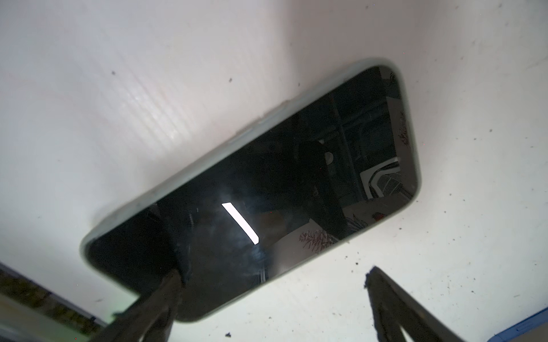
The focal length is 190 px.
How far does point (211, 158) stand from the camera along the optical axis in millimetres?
76

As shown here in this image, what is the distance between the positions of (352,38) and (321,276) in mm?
121

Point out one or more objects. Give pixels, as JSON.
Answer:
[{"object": "dark-screened phone", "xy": [252, 192]}]

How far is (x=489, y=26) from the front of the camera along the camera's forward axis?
7.6cm

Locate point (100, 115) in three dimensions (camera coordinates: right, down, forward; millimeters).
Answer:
(-59, -16, 66)

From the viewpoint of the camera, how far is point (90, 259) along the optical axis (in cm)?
7.9

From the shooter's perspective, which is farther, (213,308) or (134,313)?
(213,308)

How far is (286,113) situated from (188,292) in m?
0.095

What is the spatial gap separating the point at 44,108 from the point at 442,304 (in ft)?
0.911

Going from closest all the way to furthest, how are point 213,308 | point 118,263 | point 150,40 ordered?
point 150,40, point 118,263, point 213,308

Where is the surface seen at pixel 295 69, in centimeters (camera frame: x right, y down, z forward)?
(0.8, -3.3, 7.1)

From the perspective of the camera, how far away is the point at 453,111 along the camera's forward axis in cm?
9.0

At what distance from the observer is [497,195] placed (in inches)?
4.72

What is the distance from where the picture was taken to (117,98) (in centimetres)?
6.5

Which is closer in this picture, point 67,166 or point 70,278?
point 67,166

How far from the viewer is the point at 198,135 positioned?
0.075m

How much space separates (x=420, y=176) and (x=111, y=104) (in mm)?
140

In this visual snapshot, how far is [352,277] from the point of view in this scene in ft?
0.424
